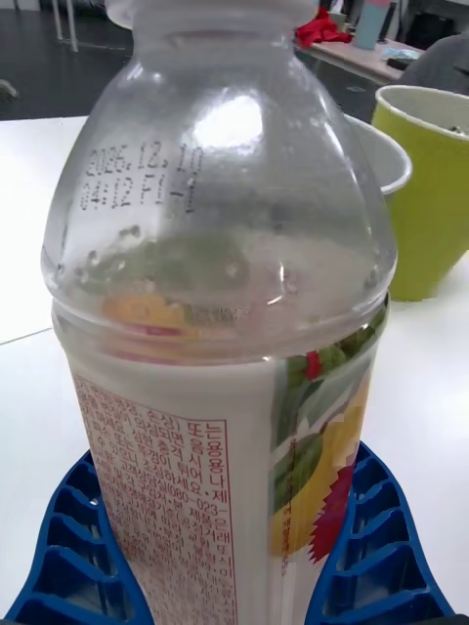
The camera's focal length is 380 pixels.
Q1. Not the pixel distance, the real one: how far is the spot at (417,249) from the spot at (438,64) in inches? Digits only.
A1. 52.8

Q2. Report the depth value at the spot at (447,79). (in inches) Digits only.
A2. 54.1

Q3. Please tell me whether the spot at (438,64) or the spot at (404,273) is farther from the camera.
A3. spot at (438,64)

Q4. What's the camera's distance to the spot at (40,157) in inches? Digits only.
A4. 27.4

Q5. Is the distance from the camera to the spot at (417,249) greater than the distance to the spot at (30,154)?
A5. No

